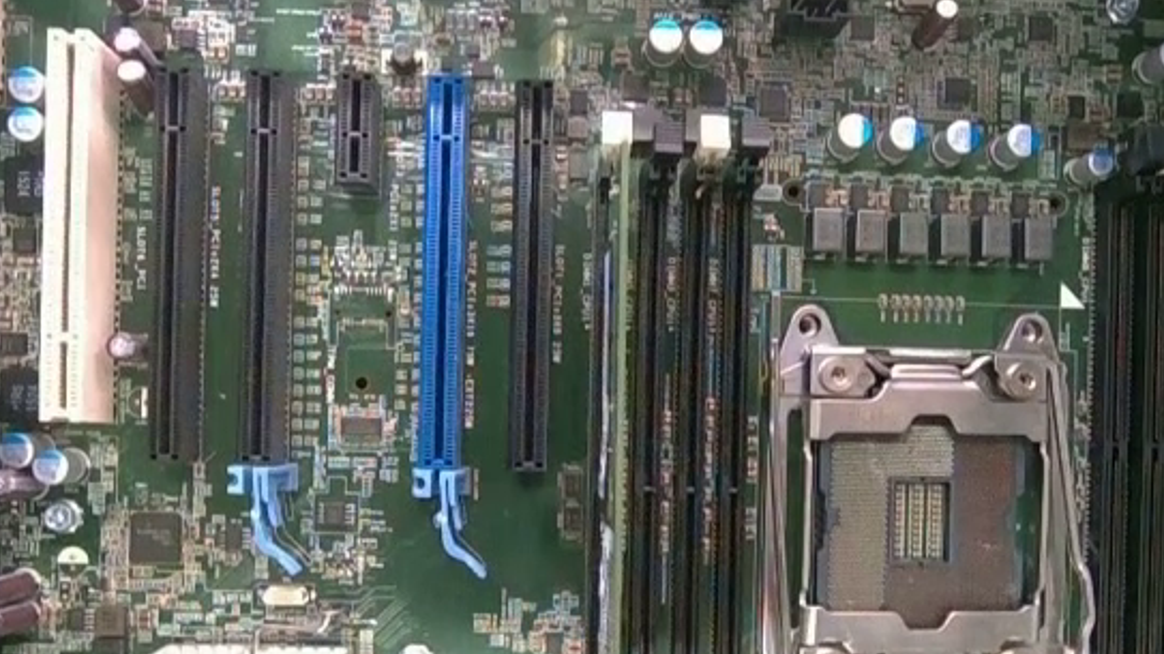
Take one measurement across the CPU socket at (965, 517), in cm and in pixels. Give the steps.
Actual size ≈ 7.9 cm
Opposite edges: (762, 517), (1077, 517)
Apparent size = 1077 − 762 = 315 px
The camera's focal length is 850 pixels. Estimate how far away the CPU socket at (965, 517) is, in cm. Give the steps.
Depth = focal length × actual size / apparent size = 850 × 7.9 / 315 = 21.3 cm
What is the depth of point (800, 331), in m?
0.207
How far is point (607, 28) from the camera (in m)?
0.205
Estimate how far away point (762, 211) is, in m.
0.207
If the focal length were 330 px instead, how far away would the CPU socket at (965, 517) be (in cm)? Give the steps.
Depth = focal length × actual size / apparent size = 330 × 7.9 / 315 = 8.3 cm
